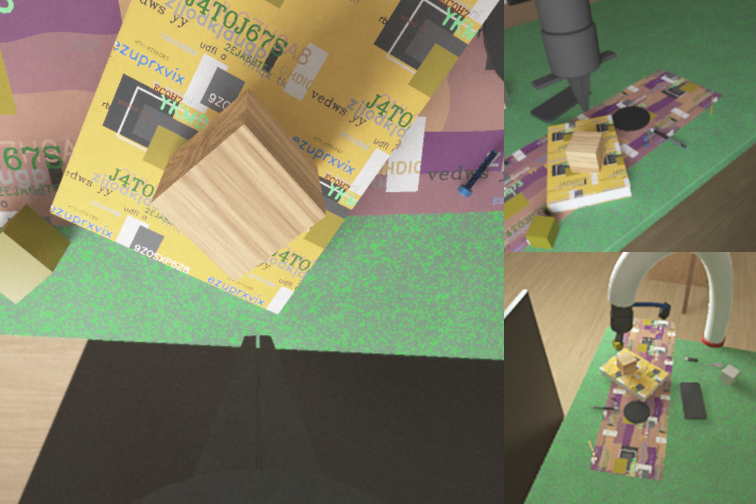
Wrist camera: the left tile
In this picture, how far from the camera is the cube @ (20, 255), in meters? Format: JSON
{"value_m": 0.300}
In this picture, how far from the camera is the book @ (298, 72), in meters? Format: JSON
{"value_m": 0.253}
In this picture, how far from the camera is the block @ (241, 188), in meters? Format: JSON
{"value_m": 0.227}
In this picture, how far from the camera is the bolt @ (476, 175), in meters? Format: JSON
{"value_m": 0.300}
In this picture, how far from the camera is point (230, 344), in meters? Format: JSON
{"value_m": 0.372}
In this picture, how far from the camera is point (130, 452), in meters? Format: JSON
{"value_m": 0.706}
